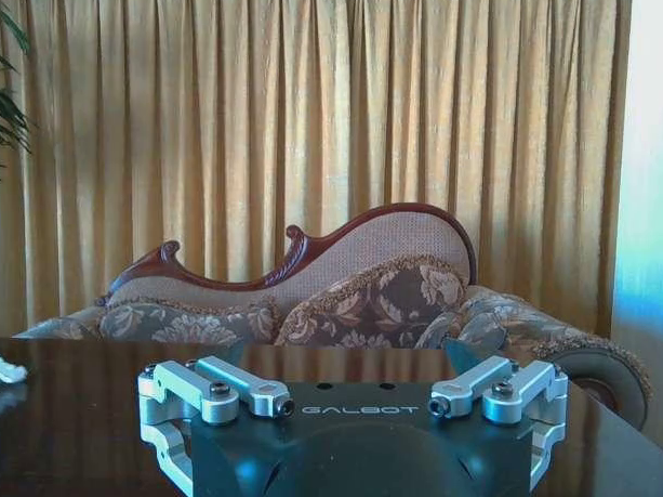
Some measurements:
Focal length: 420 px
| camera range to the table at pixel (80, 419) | 0.45 metres |
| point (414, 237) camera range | 1.83 metres |
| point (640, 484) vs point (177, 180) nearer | Point (640, 484) |
